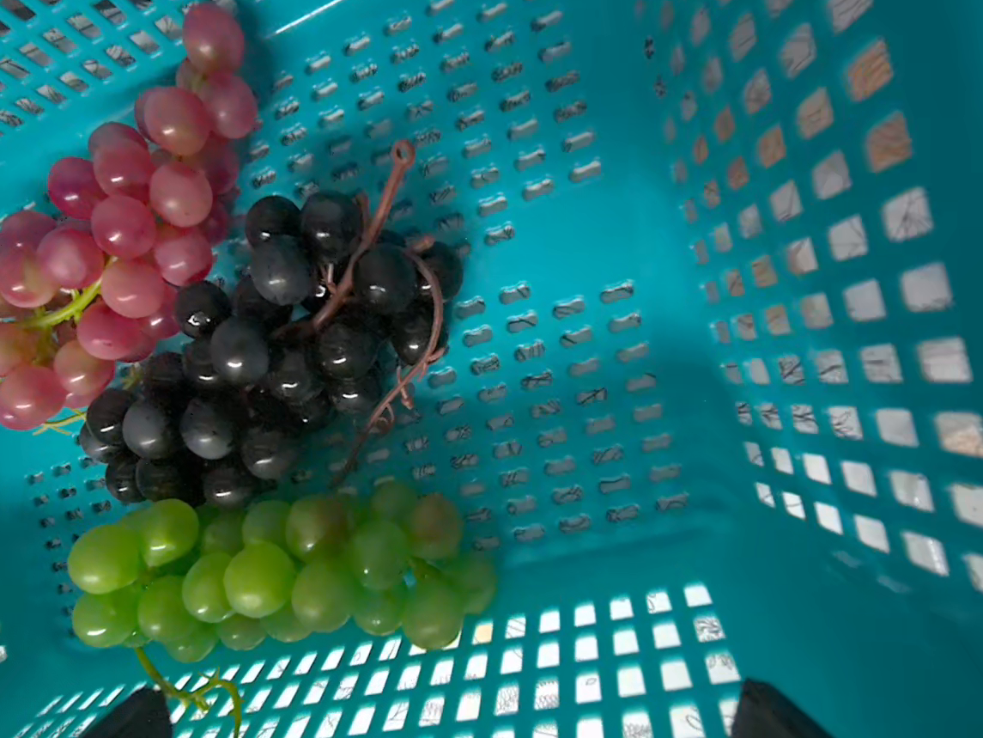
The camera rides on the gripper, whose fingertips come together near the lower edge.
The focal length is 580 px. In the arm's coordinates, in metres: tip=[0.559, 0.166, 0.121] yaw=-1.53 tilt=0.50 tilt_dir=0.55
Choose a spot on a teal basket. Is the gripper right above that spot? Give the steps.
Teal basket: pixel (862, 423)
Going straight down, the gripper lands at: (526, 543)
Gap right in the image ≈ 0.075 m
Gap up in the image ≈ 0.045 m
Image right, in the arm's axes = (cos(yaw), sin(yaw)) = (cos(-1.53), sin(-1.53)) = (0.041, -0.999)
Image up, in the arm's axes = (-sin(yaw), cos(yaw)) = (0.999, 0.041)
Move = gap right × image right + gap up × image up = 0.075 × (0.041, -0.999) + 0.045 × (0.999, 0.041) = (0.048, -0.073) m
New position = tip + move = (0.559, 0.166) + (0.048, -0.073) = (0.607, 0.093) m
Length of the move = √(0.048² + (-0.073)²) = 0.087 m
Lined up (within 0.02 m)? 0.087 ≥ 0.02, so no
